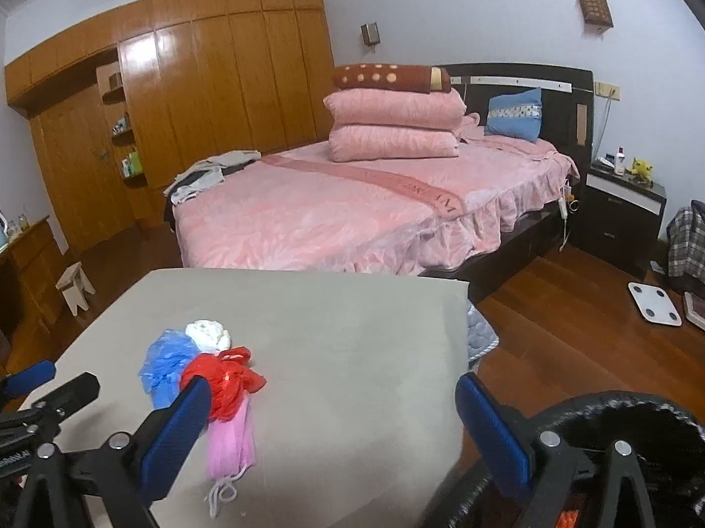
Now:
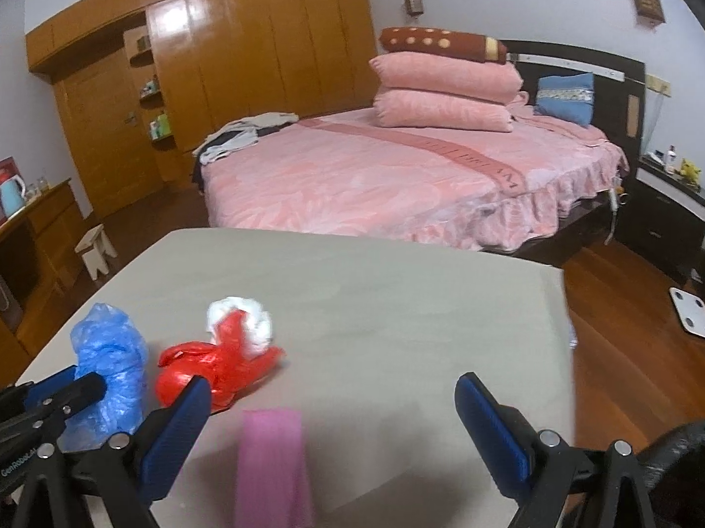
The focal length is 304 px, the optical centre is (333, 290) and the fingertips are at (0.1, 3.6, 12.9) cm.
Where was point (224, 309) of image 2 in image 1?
[196, 327]
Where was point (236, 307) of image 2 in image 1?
[204, 326]
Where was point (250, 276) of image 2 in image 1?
[214, 306]
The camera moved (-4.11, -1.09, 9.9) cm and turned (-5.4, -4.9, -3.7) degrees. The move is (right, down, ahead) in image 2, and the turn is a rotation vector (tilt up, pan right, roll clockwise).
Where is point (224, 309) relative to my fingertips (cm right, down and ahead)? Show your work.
Match in image 1: (196, 327)
Lens distortion: too large to triangulate
Estimated depth ≈ 21.7 cm
Right of the camera ≈ -8.2 cm
Down from the camera ≈ 1.5 cm
Offset = (right, down, depth) - fingertips = (-8.2, 1.5, 21.7) - (0.1, 3.6, 12.9) = (-8.3, -2.1, 8.8) cm
Between the fingers? no
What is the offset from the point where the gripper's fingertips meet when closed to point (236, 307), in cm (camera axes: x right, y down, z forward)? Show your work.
Match in image 1: (204, 326)
Lens distortion: too large to triangulate
Estimated depth ≈ 22.2 cm
Right of the camera ≈ -7.4 cm
Down from the camera ≈ 1.3 cm
Offset = (right, down, depth) - fingertips = (-7.4, 1.3, 22.2) - (0.1, 3.6, 12.9) = (-7.5, -2.3, 9.3) cm
Between the fingers? no
